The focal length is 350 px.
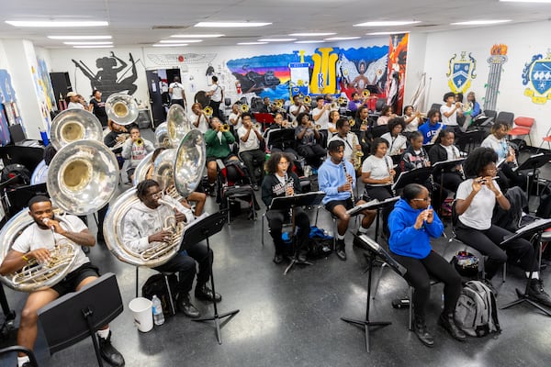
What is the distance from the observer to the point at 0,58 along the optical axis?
24.3 ft

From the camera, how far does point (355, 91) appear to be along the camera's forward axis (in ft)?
51.8

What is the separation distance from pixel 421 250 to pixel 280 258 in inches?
73.3

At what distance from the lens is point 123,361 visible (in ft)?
10.2

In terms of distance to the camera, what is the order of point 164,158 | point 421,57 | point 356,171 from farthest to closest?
point 421,57, point 356,171, point 164,158

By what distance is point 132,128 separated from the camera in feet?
20.3

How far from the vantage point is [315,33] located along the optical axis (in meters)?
10.1

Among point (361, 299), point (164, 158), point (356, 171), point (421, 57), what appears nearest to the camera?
point (361, 299)

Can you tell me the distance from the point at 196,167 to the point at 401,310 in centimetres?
280

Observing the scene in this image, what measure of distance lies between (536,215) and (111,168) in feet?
18.3

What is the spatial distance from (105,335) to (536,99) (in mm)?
10682

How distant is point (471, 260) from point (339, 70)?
46.7 ft

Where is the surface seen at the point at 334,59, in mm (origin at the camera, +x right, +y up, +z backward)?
(2837, 5960, -16750)

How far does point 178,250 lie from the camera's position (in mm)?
3090

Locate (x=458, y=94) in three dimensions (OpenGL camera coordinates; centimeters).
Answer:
(545, 266, -1040)

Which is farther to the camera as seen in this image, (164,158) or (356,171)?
(356,171)

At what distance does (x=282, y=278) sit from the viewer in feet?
14.0

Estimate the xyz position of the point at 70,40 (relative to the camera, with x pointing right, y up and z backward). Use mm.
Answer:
(-5154, 3586, -8781)

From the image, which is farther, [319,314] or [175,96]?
[175,96]

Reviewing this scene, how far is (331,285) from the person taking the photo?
4098 millimetres

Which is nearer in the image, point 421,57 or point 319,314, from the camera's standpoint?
point 319,314

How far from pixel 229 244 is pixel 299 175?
2.33 metres

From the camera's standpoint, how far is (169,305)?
3600mm
